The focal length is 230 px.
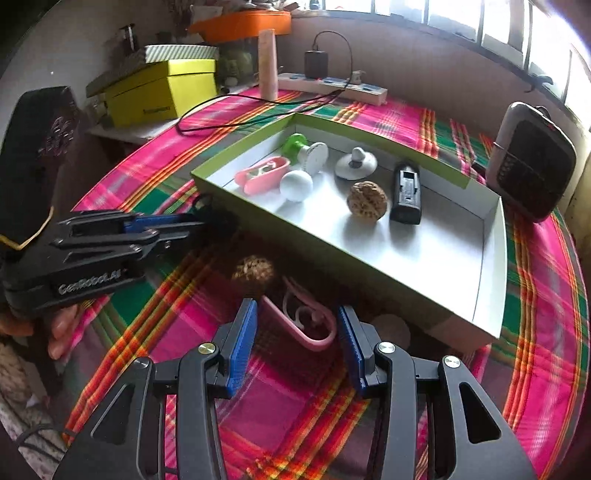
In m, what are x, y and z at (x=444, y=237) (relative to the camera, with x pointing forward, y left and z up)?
(0.161, -0.127, 0.008)

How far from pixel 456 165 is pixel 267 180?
247 millimetres

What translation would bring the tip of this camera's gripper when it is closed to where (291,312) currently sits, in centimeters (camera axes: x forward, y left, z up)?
(0.3, 0.2, -0.2)

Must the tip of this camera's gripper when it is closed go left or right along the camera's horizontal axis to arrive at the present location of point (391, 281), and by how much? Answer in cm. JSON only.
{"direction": "right", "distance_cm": 4.9}

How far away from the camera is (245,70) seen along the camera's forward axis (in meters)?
0.446

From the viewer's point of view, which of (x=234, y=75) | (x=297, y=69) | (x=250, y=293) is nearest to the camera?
(x=250, y=293)

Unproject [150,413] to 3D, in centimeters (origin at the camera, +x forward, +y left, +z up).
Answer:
(4.6, 4.5, -5.2)

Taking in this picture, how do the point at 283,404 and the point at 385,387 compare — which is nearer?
the point at 385,387

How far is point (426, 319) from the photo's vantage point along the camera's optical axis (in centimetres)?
10.9

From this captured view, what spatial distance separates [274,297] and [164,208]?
0.147 m

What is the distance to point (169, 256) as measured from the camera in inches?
6.38

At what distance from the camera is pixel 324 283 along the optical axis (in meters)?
0.144

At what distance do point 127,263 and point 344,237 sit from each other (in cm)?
14.0

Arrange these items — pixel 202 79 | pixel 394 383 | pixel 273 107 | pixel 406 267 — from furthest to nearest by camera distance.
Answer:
pixel 202 79
pixel 273 107
pixel 406 267
pixel 394 383

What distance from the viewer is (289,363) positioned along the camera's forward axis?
11.7 centimetres

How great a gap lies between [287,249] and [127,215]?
0.127 metres

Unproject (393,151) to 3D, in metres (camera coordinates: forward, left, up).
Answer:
(0.194, -0.098, 0.095)

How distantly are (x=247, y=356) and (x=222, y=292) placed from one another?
0.063m

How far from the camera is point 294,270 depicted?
0.151m

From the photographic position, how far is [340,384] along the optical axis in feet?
0.352

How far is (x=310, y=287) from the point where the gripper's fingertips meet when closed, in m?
0.020

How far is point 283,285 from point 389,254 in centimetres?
7.9

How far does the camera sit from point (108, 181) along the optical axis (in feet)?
0.804

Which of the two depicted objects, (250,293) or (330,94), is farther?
(330,94)

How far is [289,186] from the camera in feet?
0.571

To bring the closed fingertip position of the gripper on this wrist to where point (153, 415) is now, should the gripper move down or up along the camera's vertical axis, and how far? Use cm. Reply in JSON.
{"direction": "down", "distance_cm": 1.8}

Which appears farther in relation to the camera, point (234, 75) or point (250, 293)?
point (234, 75)
